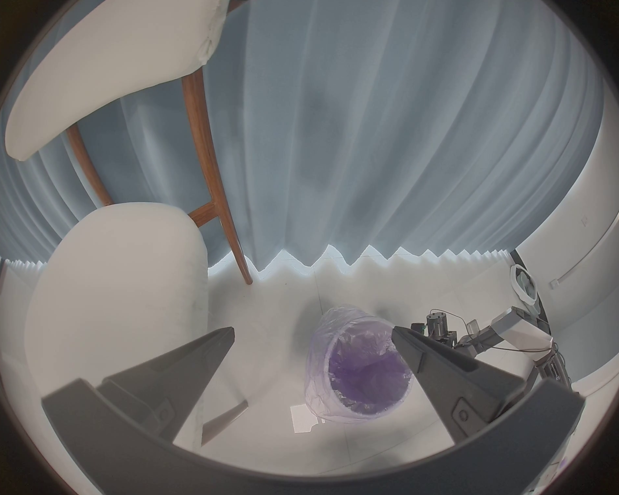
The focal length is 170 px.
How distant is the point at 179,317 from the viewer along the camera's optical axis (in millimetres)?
133

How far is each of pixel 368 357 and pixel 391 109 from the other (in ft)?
1.972

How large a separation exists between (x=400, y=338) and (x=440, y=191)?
594mm

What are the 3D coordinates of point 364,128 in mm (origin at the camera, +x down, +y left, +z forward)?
(-261, -119, 315)

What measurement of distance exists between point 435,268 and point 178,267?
1128 millimetres

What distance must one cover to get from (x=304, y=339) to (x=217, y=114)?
25.29 inches

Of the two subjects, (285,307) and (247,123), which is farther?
(285,307)

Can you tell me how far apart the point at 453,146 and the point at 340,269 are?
0.625 metres

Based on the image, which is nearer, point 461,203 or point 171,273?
point 171,273

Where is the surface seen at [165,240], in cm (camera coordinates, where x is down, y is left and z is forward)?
(-0.9, 18.4, 17.7)

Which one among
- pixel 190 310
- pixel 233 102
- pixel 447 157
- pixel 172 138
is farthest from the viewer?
pixel 447 157

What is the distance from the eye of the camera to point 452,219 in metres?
0.600

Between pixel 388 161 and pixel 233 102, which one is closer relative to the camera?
pixel 233 102

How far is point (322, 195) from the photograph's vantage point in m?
0.407

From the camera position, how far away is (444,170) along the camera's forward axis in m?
0.417

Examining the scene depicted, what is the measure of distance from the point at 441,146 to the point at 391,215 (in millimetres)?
276

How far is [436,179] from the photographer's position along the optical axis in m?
0.453

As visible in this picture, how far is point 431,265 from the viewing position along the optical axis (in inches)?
33.68

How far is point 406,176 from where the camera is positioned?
37.3 centimetres

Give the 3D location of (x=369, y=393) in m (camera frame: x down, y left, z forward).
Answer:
(0.335, -0.137, 0.301)

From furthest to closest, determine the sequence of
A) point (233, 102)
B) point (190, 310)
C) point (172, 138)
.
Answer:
point (172, 138) → point (233, 102) → point (190, 310)

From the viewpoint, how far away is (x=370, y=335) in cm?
36.7

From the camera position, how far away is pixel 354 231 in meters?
0.617
